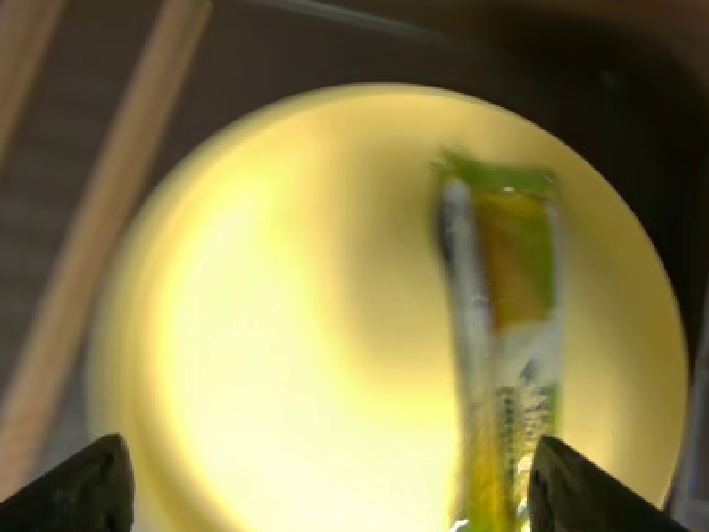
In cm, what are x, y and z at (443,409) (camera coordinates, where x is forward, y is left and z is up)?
(20.0, -3.0, -4.9)

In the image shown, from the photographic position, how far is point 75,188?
0.207m

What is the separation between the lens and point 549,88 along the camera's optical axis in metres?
0.219

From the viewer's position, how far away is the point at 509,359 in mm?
190

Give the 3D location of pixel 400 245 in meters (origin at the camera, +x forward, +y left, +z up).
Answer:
(0.206, -0.016, 0.007)

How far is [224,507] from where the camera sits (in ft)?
0.628

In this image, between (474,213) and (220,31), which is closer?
(474,213)

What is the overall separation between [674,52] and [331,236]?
148mm

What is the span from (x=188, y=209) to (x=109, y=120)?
0.177 ft

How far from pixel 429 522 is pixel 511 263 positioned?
0.298 feet

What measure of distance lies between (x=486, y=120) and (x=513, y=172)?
20 mm

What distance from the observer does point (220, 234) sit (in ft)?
0.653

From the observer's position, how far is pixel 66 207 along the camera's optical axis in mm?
205

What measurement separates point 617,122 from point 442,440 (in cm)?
13.2

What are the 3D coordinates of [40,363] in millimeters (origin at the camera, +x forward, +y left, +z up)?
(197, 111, -34)

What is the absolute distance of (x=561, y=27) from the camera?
22.3 cm

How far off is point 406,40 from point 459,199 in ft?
0.220

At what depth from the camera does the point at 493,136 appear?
0.655 ft

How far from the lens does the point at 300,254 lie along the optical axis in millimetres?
205
